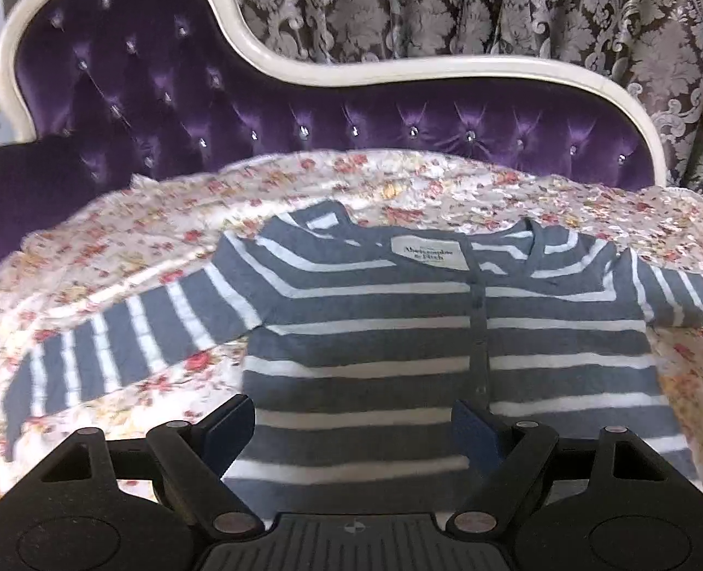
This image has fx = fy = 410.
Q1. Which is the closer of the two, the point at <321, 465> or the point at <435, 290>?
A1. the point at <321, 465>

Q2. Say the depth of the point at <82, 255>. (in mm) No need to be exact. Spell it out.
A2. four hundred forty millimetres

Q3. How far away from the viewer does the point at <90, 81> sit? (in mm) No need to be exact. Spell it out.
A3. five hundred fifty-nine millimetres

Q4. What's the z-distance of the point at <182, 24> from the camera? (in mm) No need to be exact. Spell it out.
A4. five hundred eighty-two millimetres

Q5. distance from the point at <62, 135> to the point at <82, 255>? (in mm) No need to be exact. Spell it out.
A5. three hundred twenty-seven millimetres

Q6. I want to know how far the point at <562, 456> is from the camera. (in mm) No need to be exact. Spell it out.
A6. eighty-four millimetres

